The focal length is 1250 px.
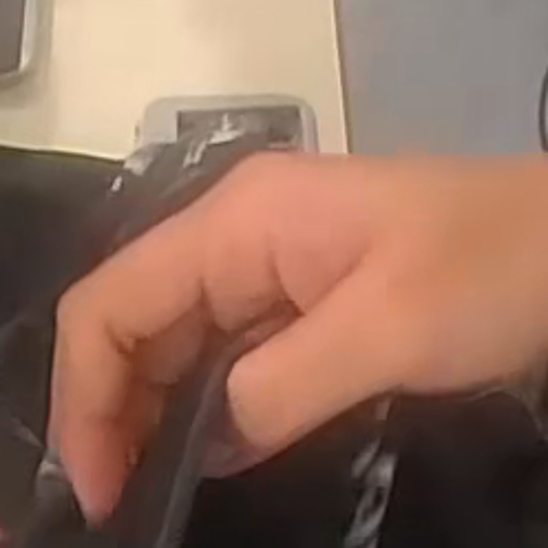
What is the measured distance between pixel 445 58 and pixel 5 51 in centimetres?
106.3

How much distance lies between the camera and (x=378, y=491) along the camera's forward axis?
0.297 meters

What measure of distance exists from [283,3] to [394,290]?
34.8 cm

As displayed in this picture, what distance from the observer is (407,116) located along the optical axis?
1.541 metres

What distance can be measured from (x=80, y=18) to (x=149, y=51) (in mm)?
34

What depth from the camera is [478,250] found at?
252mm

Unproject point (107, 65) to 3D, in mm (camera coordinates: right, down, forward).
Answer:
(-74, -92, 546)

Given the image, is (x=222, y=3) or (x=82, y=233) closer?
(x=82, y=233)

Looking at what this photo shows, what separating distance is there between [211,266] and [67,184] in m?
0.253

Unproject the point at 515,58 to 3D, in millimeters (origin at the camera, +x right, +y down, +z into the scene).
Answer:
(297, -265, 1541)

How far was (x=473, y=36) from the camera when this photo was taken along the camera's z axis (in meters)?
1.525

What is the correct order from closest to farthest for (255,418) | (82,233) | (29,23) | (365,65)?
(255,418) → (82,233) → (29,23) → (365,65)

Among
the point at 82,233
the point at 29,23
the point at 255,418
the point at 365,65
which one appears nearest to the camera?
the point at 255,418

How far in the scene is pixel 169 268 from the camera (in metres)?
0.254

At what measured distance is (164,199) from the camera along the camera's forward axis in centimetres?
47.9

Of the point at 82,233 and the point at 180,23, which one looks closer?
the point at 82,233

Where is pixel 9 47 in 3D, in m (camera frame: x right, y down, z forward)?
(-0.113, -0.097, 0.530)

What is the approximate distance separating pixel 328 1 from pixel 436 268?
0.346m

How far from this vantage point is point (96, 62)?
1.787ft

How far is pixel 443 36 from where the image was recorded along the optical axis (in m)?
1.517

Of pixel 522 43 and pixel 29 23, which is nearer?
pixel 29 23

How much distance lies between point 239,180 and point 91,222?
239 mm

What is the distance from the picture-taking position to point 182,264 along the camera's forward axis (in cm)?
25.4
